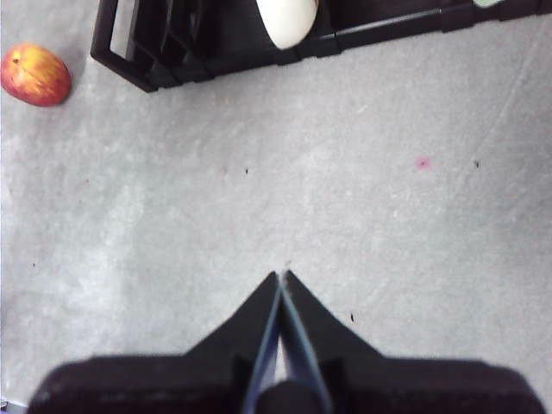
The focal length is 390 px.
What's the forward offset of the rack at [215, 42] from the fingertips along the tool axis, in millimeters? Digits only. 339
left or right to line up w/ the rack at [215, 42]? left
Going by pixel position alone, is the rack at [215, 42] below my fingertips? no
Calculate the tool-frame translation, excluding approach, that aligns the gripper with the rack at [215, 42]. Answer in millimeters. left 72; up 84
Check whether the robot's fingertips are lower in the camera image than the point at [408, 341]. no
